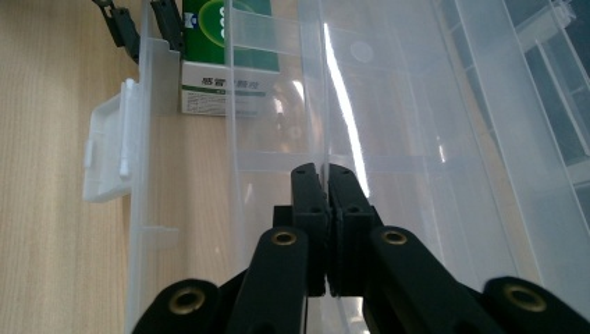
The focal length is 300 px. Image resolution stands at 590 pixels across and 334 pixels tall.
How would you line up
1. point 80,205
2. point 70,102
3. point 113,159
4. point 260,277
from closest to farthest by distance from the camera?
point 260,277 < point 113,159 < point 80,205 < point 70,102

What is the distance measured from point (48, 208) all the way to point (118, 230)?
0.053 m

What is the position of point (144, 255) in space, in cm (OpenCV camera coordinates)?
(-7.7, 4.6, 15.4)

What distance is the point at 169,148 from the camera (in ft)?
0.910

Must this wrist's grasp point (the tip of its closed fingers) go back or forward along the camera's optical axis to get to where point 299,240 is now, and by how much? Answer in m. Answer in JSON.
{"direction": "back", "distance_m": 0.042}

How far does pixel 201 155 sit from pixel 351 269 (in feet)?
0.768

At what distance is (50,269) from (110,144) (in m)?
0.108

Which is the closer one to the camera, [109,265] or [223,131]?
[109,265]

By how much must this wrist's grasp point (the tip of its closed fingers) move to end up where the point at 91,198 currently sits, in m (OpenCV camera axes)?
(-0.140, 0.014, 0.081)

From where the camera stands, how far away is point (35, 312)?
0.682ft

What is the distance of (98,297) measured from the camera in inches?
8.76

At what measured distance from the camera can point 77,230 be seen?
0.232 meters

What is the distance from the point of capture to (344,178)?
0.331ft

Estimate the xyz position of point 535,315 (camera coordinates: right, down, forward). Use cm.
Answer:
(4.0, 2.5, 5.1)

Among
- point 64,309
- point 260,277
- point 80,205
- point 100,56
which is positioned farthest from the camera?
point 100,56

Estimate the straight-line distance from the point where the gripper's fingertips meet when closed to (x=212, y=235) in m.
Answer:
0.181

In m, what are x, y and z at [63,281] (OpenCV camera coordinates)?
(-0.168, 0.084, 0.218)

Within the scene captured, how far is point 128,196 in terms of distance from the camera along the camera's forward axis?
0.828 feet

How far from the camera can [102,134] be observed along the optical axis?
20.7 centimetres

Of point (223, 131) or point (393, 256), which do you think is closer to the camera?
point (393, 256)

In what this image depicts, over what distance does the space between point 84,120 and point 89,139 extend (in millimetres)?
67

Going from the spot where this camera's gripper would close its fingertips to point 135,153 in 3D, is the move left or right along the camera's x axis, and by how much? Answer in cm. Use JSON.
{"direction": "left", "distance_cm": 10.0}

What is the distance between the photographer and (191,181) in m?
0.275

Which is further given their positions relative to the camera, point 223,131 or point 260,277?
point 223,131

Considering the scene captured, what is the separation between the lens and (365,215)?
78 millimetres

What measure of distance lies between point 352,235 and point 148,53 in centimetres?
19.0
